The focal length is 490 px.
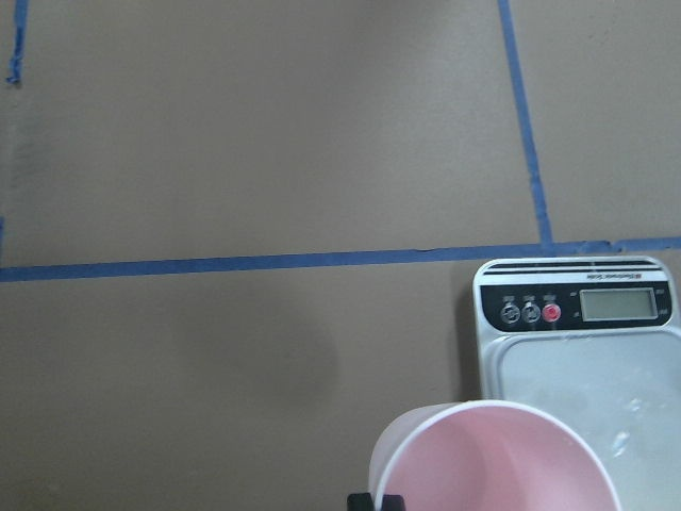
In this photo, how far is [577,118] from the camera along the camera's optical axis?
1.328 feet

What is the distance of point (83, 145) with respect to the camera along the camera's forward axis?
36.6 cm

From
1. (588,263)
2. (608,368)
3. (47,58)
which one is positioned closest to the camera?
(608,368)

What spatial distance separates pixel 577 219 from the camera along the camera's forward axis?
384 millimetres

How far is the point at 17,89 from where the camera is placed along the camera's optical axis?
373mm

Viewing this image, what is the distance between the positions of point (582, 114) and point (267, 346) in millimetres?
314

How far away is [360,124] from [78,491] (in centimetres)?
32.1

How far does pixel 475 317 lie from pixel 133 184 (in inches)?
10.51

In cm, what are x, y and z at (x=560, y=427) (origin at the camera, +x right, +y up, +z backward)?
(9.0, -6.9, -20.2)

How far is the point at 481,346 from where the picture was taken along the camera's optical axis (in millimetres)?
333

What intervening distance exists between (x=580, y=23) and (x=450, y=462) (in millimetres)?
389

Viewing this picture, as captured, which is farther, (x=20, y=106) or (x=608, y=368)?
(x=20, y=106)

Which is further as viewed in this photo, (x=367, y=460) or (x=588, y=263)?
(x=588, y=263)

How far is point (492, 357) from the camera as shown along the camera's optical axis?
32.0 cm

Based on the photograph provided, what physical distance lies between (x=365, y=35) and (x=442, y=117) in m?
0.094

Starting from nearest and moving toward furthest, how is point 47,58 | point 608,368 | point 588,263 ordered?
point 608,368
point 588,263
point 47,58

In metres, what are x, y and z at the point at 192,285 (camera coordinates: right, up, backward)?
(-0.105, -0.019, -0.349)

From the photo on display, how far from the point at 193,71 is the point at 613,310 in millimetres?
359

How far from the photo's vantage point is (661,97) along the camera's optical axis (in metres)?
0.416

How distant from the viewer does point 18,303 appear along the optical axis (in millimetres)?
337

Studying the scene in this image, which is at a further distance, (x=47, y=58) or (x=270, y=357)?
(x=47, y=58)

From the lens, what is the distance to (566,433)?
0.202m

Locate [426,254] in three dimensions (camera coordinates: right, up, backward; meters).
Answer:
(0.063, 0.003, -0.367)
